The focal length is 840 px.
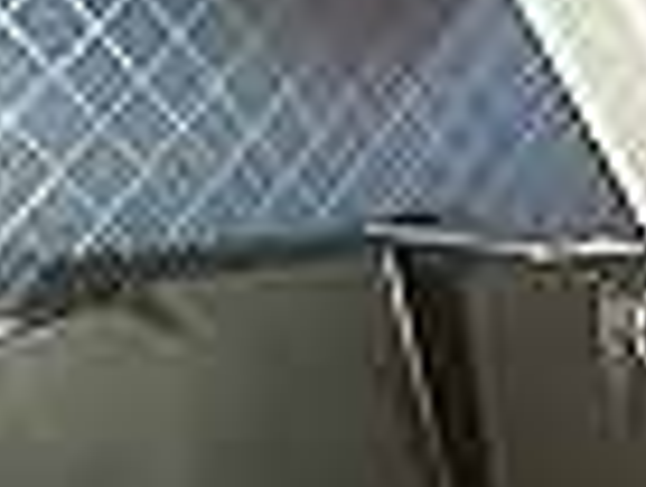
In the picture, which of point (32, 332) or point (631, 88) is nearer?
point (32, 332)

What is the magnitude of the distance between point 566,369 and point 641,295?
9.1 centimetres

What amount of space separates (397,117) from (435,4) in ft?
0.42

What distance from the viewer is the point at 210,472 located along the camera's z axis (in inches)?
16.59

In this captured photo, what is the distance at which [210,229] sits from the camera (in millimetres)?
709

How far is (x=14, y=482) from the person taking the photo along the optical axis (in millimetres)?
324

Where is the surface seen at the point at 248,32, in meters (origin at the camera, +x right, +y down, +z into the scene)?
(-0.066, -0.181, 0.738)

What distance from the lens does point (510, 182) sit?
3.125 feet

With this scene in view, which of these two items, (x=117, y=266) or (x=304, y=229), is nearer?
(x=117, y=266)

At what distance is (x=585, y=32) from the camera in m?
0.85

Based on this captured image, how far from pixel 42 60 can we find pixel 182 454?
1.212ft

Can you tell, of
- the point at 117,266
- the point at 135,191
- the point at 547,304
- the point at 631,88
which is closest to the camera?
the point at 117,266

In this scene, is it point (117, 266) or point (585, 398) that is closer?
point (117, 266)

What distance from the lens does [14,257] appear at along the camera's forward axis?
598 mm

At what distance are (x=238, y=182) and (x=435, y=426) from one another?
0.996ft

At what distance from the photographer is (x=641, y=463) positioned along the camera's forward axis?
1.920 ft

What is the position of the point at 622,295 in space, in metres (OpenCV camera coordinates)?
(0.202, 0.036, 0.592)

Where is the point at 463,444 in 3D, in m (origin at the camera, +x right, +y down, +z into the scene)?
(0.083, 0.121, 0.506)

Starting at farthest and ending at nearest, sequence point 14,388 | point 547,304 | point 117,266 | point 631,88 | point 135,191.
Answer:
point 631,88
point 135,191
point 547,304
point 117,266
point 14,388

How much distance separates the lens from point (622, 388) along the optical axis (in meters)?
0.58

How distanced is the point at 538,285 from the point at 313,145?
301mm

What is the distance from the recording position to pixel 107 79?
65.4cm

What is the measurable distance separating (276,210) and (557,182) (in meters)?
0.40
